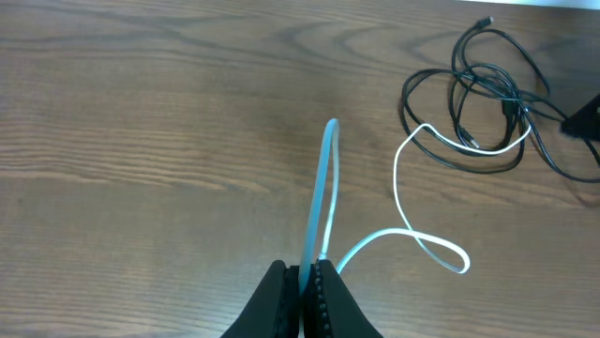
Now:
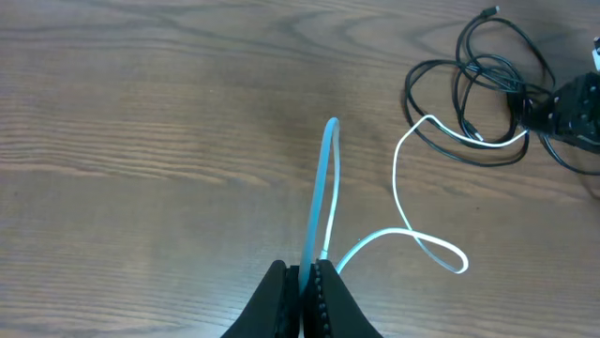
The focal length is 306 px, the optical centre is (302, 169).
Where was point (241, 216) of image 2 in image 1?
[242, 222]
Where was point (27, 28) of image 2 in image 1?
[34, 39]
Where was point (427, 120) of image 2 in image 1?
[424, 129]
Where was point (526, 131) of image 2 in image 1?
[521, 139]
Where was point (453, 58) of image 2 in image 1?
[449, 67]
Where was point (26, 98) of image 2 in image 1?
[31, 106]
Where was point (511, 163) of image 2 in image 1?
[506, 170]
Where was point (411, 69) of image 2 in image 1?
[408, 78]
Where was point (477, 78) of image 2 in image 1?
[473, 86]
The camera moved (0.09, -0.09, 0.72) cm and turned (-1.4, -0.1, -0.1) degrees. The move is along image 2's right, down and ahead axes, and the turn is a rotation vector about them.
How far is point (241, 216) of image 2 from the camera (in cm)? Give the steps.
In image 1: (242, 222)
Lens distortion: small
With the camera's turn undone = (242, 222) rotated by (1.4, 0.1, 0.1) degrees = (243, 214)
Disparity in x = 243 − 241 = 2 px, too small to triangulate
Depth by eye ≈ 40.7 cm
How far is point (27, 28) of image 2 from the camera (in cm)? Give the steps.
In image 1: (34, 39)
Lens distortion: small
With the camera's turn undone = (34, 39) rotated by (1.4, 0.1, 0.1) degrees = (32, 30)
Disparity in x = 32 − 27 = 5 px, too small to triangulate
Depth by eye ≈ 46.0 cm
